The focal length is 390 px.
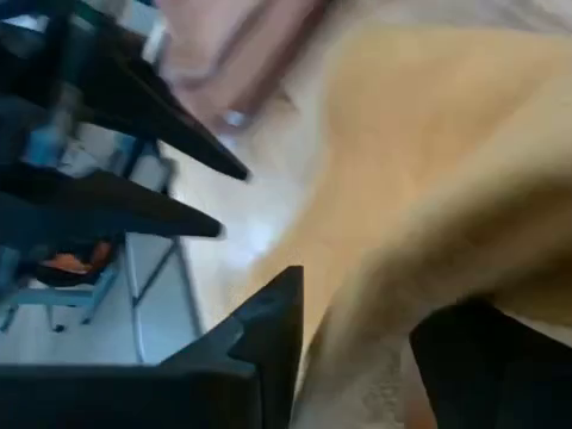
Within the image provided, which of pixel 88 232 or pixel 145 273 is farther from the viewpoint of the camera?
pixel 145 273

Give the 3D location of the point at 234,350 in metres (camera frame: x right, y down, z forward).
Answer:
(-0.008, 0.021, 0.060)

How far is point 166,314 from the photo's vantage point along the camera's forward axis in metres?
2.104

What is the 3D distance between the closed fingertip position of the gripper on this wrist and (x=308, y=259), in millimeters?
127

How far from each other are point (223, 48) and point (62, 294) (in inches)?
122.27

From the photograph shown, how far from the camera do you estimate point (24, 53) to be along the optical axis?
0.142m

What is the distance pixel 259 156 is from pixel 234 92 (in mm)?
56

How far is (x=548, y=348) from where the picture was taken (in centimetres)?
5.8

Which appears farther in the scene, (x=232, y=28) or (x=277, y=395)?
(x=232, y=28)

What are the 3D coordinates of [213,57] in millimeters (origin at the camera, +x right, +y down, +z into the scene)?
(-56, -124, 313)

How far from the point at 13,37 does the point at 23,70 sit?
0.011 meters

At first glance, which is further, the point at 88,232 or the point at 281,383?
the point at 88,232

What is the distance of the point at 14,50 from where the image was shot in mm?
138

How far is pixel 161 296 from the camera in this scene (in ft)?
7.228

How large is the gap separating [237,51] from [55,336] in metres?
3.978

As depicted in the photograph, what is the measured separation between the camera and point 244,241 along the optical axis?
313 mm

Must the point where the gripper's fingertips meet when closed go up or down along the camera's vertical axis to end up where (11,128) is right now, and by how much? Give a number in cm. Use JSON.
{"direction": "up", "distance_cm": 5.0}

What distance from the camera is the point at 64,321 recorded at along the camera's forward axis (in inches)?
134.02

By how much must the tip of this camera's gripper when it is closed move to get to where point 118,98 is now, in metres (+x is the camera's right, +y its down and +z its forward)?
(-0.088, -0.066, 0.056)

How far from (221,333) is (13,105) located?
13.1 centimetres

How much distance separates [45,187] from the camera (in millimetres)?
161

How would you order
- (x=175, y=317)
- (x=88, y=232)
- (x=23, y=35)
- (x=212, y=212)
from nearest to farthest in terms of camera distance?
1. (x=23, y=35)
2. (x=88, y=232)
3. (x=212, y=212)
4. (x=175, y=317)

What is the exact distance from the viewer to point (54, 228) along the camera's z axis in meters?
0.166

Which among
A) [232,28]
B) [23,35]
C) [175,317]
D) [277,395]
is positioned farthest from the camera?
[175,317]

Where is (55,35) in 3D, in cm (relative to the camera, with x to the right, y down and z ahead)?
(-8.4, -6.6, 14.9)

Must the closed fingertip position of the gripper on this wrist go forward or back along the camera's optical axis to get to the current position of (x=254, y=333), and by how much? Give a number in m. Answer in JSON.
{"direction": "back", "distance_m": 0.042}
